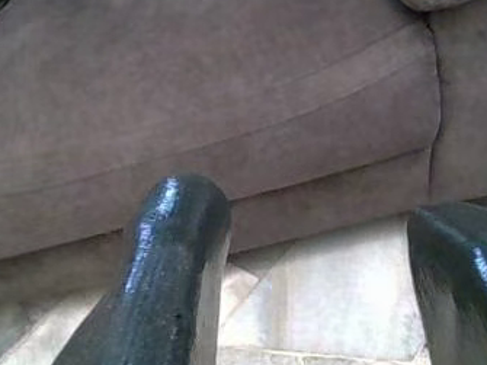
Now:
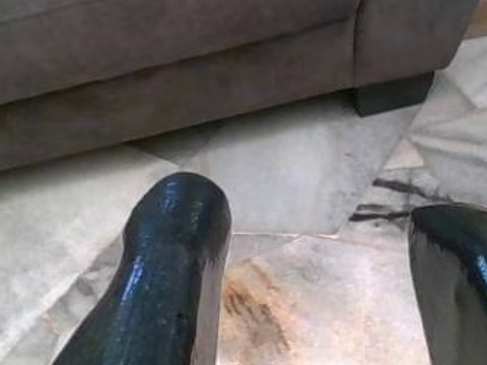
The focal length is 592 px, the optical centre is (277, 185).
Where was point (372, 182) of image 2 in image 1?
hidden
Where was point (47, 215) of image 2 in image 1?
hidden
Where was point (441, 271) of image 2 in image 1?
on the gripper
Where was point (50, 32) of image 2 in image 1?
[142, 180]
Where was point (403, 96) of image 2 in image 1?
hidden
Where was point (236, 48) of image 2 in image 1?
[314, 181]
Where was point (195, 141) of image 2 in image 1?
[273, 255]
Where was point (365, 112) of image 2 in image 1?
hidden
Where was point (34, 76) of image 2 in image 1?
[127, 214]
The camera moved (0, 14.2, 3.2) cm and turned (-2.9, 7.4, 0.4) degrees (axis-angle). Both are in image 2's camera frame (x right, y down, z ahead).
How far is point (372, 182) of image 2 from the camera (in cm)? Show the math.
In image 1: hidden, so can't triangulate
Estimated depth: about 91.3 cm
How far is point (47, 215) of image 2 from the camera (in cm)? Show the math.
In image 1: hidden, so can't triangulate
Estimated depth: about 92.4 cm
